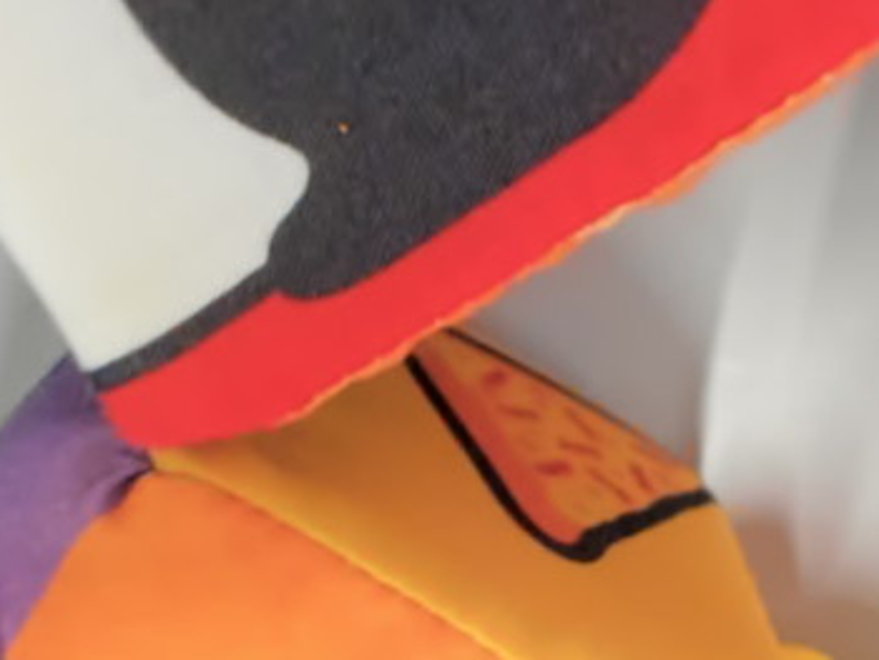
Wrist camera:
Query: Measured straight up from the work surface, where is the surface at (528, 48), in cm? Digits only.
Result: 7.9
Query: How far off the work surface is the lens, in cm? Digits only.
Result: 16.5
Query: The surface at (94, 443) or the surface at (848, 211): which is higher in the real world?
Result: surface at (94, 443)
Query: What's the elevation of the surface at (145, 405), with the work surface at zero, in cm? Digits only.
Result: 7.9
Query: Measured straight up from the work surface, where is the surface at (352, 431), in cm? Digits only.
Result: 5.8
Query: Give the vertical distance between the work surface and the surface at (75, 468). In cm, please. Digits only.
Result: 7.1
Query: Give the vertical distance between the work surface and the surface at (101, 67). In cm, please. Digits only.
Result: 8.0
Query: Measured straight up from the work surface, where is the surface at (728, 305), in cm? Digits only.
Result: 0.0
